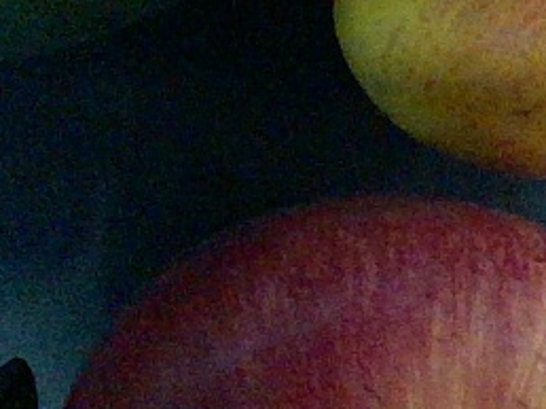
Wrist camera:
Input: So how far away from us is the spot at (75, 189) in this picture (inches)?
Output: 5.1 in
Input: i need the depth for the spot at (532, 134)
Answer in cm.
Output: 9.4 cm
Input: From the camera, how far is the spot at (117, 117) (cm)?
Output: 13.0 cm
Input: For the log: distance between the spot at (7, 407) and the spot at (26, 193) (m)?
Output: 0.046 m
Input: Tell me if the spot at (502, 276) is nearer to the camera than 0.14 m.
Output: yes
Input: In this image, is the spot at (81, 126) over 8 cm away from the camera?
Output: yes
